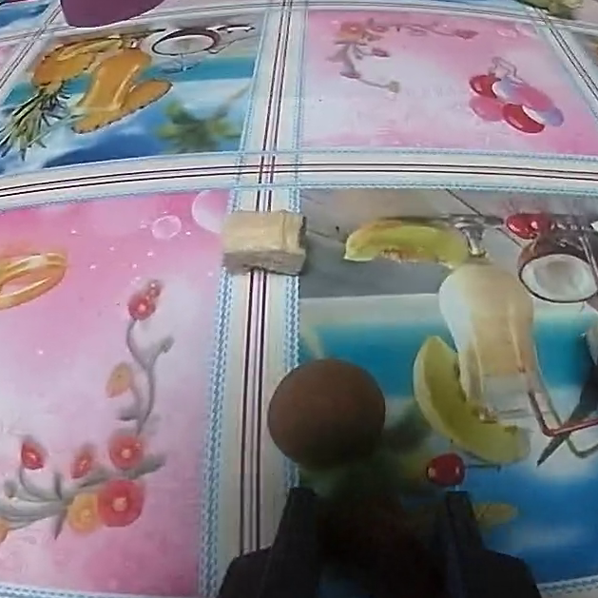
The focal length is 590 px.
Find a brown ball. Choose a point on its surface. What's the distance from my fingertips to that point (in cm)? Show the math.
Where the fingertips would meet: pixel (378, 508), depth ≈ 13.1 cm
Brown ball: pixel (326, 413), depth ≈ 12.5 cm
Forward = object depth - fingertip depth = 12.5 - 13.1 = -0.6 cm
Right of the fingertips ≈ -1.1 cm
Down from the fingertips ≈ -2.2 cm
Total distance = √(forward² + right² + down²) = √((-0.6)² + (-1.1)² + (-2.2)²) = 2.5 cm
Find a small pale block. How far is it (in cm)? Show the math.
Location: (264, 241)
Opposite edges: (220, 241), (305, 243)
Apparent span = √((305 - 220)² + (243 - 241)²) = 85 px
Physical span ≈ 2.3 cm
Depth = focal length × physical span / apparent span = 590 × 2.3 / 85 = 16.0 cm
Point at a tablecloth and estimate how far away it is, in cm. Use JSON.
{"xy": [53, 332], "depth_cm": 15.1}
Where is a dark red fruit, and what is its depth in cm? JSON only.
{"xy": [386, 560], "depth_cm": 12.0}
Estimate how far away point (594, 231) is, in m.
0.187
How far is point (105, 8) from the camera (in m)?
0.252
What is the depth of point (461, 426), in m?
0.145
